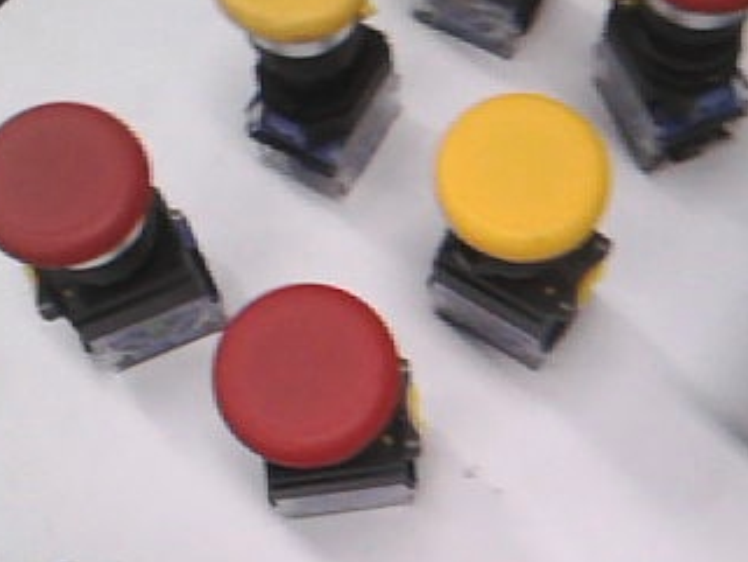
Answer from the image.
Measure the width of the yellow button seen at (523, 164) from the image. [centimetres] 3.6 centimeters
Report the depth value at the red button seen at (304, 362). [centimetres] 22.8 centimeters
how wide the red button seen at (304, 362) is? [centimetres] 3.7 centimeters
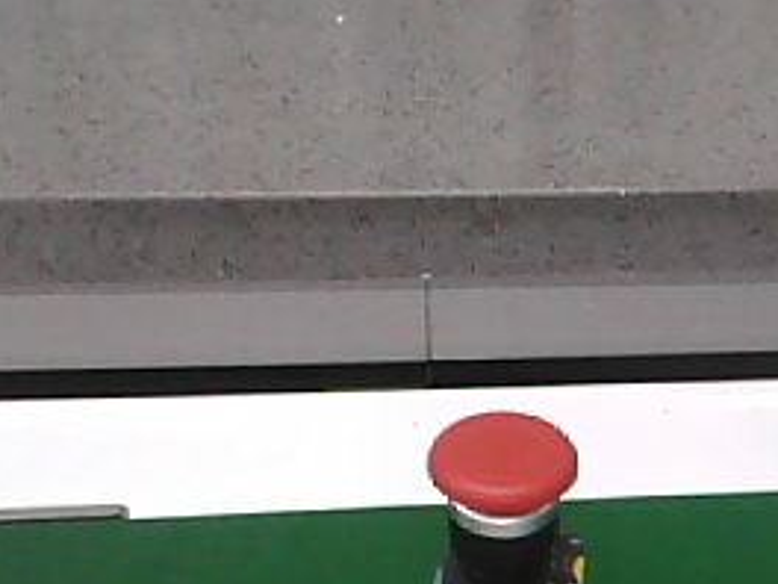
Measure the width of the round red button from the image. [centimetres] 3.7 centimeters
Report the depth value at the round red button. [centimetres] 35.8 centimeters
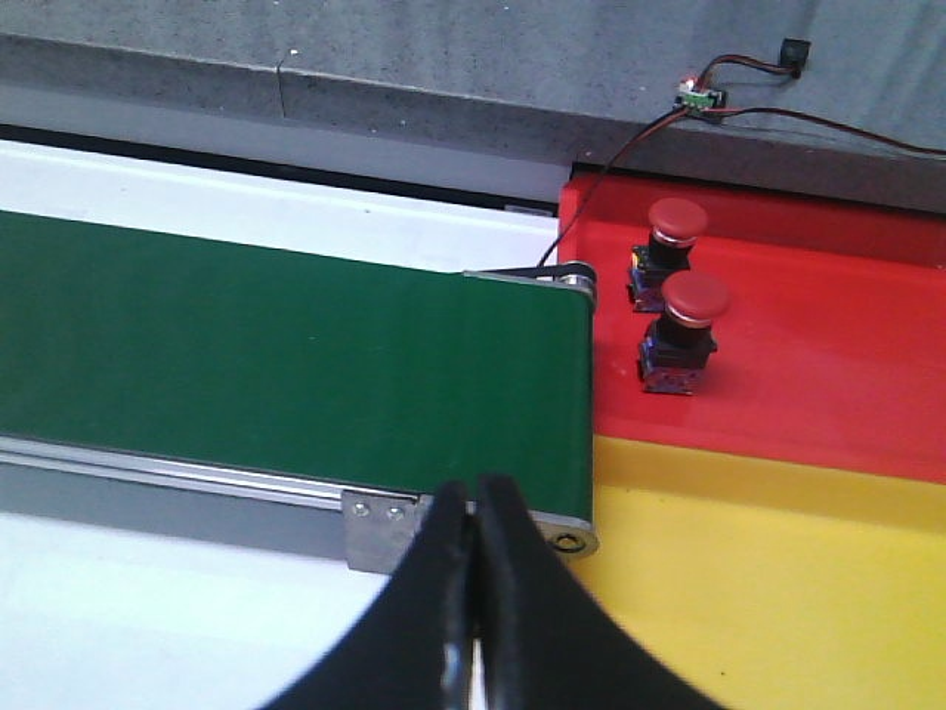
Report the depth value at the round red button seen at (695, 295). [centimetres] 41.4 centimeters
